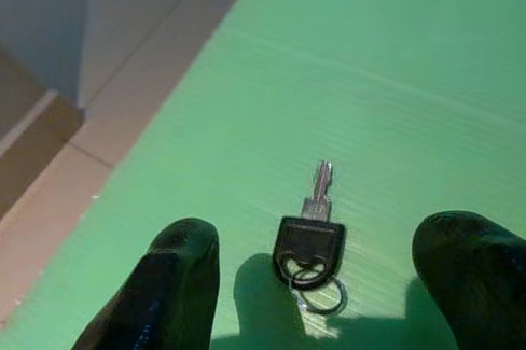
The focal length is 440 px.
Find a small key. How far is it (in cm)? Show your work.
Location: (308, 245)
Edges: (283, 219), (344, 232)
Size in pixels = sqrt((344 - 283)**2 + (232 - 219)**2) = 62 px
Actual size ~ 1.8 cm
Distance from the camera = focal length * actual size / size in pixels = 440 * 1.8 / 62 = 12.8 cm
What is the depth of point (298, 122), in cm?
14.6
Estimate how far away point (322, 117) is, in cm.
14.5
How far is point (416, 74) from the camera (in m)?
0.147
